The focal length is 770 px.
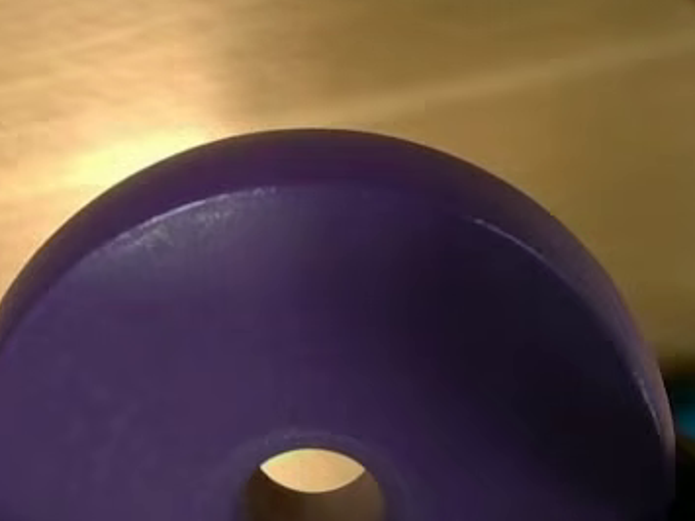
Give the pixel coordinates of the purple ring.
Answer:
[165, 373]

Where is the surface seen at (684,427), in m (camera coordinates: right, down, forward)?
(0.103, 0.051, 0.243)

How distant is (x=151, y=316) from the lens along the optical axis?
0.070 m

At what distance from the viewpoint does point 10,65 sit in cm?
21.0

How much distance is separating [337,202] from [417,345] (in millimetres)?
15

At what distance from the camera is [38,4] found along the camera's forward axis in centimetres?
20.6

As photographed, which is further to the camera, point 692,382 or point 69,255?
point 692,382

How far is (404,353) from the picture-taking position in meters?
0.072

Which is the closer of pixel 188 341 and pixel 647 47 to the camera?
pixel 188 341

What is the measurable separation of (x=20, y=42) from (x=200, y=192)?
171mm

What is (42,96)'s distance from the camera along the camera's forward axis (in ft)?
0.702

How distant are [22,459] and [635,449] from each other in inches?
2.33

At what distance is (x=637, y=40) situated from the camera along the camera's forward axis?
21.8 centimetres

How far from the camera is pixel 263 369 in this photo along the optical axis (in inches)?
2.82

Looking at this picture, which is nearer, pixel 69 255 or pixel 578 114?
pixel 69 255

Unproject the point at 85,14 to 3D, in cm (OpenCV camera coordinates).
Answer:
(-7.4, -6.9, 20.7)

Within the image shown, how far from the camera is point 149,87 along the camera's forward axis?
21.5 centimetres
